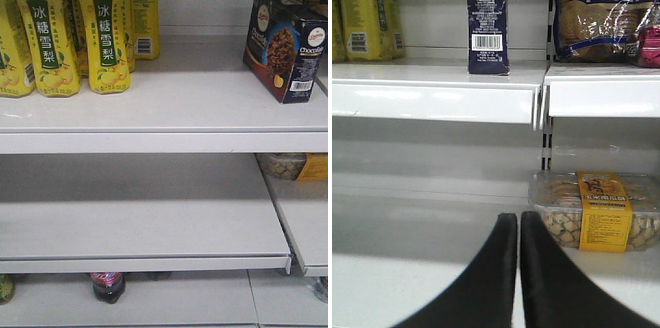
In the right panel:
1. What's the horizontal offset of the yellow label near (602, 213) from the tool tip in this view? (Unit: centimeters) Answer in JSON. Count right as positive.
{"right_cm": 13.2}
2. The yellow label near (602, 213): how far in front of the fingers, along the direction the hand points? (Unit: centimeters) Answer in JSON.
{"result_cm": 34.3}
